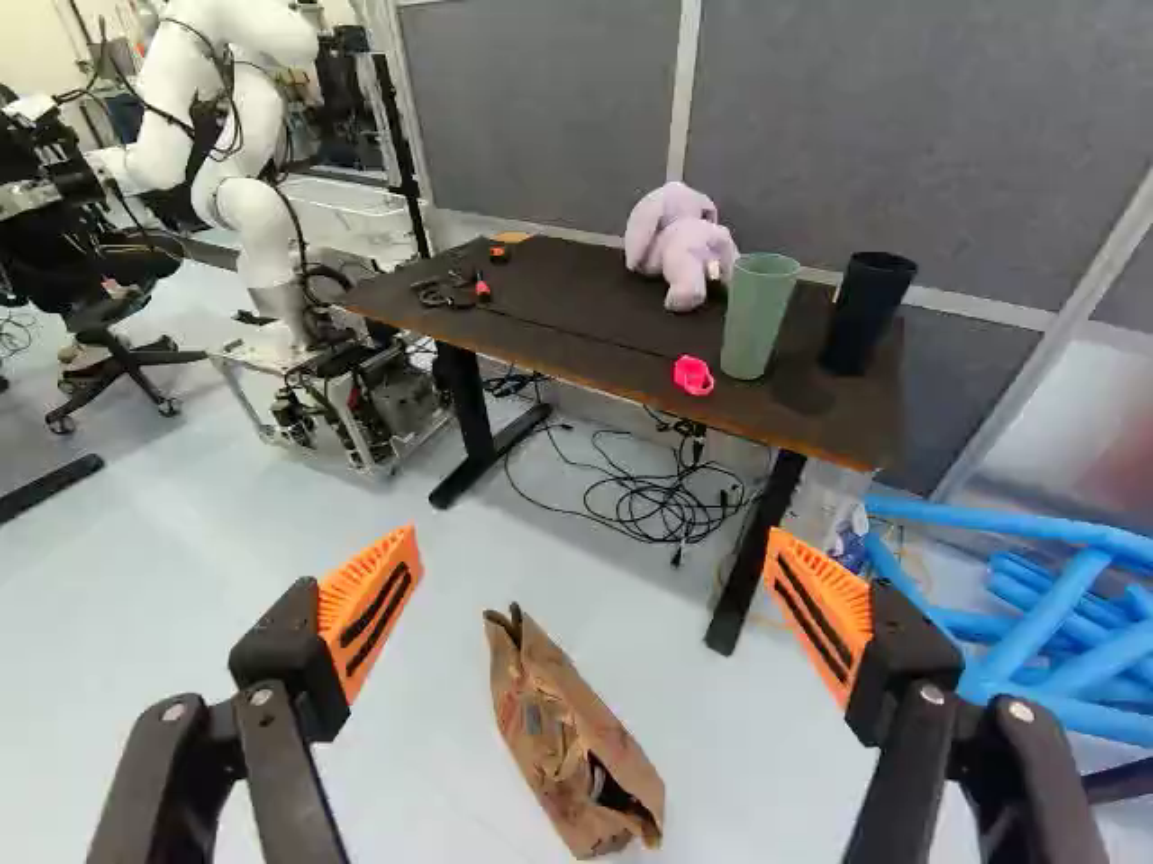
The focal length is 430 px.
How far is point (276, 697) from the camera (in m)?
0.102
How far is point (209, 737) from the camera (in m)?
0.100
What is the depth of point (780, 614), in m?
1.072
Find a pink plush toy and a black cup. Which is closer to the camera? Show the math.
Pink plush toy: at (674, 238), depth: about 86.0 cm
Black cup: at (878, 278), depth: about 58.6 cm
Compare the depths: 58.6 < 86.0
Answer: black cup
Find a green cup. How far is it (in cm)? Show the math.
Location: (762, 283)
Edge pixels: (729, 307), (778, 323)
Span in the image = sqrt((778 - 729)^2 + (323 - 307)^2) = 52 px
Real span: about 7.5 cm
Distance from the camera = focal length * real span / span in the image = 430 * 7.5 / 52 = 62.0 cm
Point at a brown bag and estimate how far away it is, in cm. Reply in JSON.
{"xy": [595, 782], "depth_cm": 58.7}
